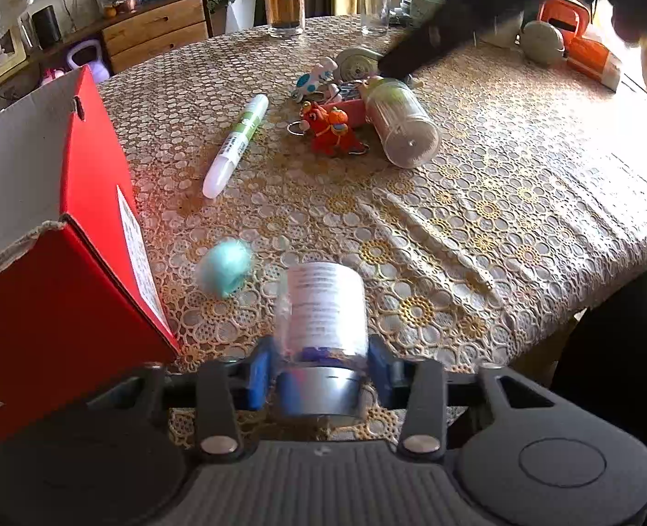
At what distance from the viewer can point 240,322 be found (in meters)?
0.18

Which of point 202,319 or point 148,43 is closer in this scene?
point 202,319

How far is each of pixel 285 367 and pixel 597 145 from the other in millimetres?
435

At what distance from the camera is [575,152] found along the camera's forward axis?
0.29 meters

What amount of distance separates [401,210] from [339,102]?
0.384 feet

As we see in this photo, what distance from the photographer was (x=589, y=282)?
0.630ft

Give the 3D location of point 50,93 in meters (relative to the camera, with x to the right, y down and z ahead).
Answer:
(-0.213, -0.132, 0.182)

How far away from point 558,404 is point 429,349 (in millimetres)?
104

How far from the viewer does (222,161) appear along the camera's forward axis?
0.790 feet

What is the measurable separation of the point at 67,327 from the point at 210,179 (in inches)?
6.10

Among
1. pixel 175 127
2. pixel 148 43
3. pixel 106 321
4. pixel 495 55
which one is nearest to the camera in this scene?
pixel 106 321

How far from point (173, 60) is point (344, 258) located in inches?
19.15

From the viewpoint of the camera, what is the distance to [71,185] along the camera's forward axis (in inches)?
3.63

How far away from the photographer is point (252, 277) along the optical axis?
196mm

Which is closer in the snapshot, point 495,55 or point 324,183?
point 324,183

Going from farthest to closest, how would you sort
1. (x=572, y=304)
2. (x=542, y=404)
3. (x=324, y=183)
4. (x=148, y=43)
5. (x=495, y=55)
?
(x=148, y=43) > (x=495, y=55) > (x=324, y=183) > (x=572, y=304) > (x=542, y=404)

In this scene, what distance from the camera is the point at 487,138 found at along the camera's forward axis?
290mm

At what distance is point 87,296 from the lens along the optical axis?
0.326 feet

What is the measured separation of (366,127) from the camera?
0.29m

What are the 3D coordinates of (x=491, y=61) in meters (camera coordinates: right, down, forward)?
(0.276, -0.328, 0.445)

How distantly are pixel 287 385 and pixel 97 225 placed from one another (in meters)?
0.09

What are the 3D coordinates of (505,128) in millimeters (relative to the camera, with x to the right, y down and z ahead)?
(190, -139, 305)
